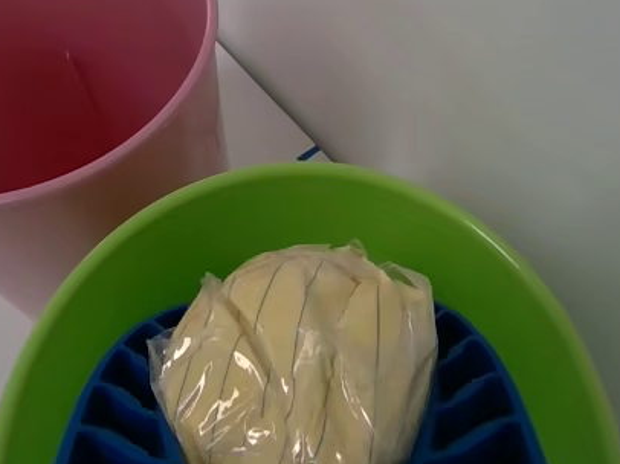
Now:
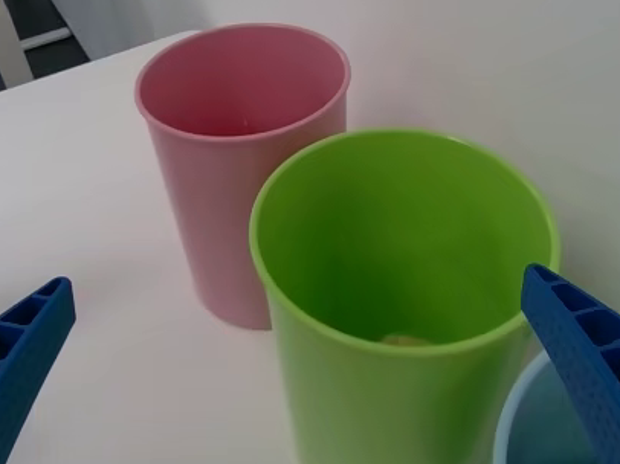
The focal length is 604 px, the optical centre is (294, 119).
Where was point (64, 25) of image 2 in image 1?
out of view
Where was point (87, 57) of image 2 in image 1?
out of view
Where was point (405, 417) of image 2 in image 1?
out of view
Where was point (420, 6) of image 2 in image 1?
out of view
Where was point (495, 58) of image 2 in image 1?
out of view
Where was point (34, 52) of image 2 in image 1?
out of view
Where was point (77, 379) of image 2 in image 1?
out of view
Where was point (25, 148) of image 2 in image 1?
out of view
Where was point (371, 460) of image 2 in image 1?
out of view
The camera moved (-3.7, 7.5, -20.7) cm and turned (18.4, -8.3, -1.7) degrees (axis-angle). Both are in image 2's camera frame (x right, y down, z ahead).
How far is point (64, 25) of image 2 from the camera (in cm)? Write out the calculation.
Same point in image 1: out of view, so can't triangulate
Depth ≈ 279.8 cm
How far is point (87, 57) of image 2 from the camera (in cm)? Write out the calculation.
Same point in image 1: out of view, so can't triangulate
Depth ≈ 255.8 cm
